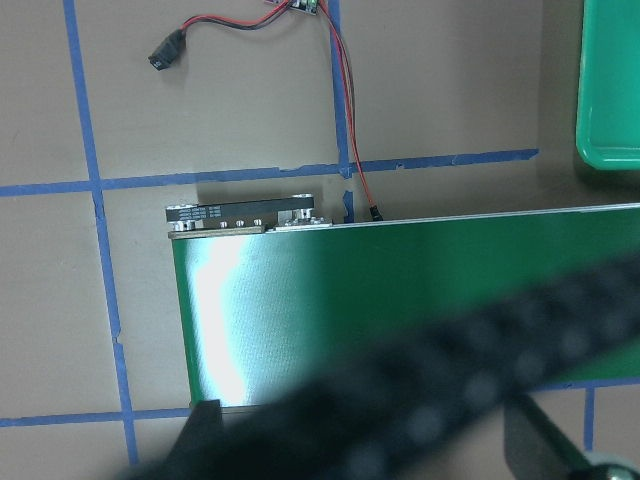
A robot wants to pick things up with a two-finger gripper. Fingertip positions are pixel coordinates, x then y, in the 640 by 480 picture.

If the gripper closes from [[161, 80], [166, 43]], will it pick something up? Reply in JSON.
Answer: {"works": false, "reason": "finger_hits_object"}

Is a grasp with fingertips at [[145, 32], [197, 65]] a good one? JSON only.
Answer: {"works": true}

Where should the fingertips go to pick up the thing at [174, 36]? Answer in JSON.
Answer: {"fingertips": [[153, 37], [188, 64]]}

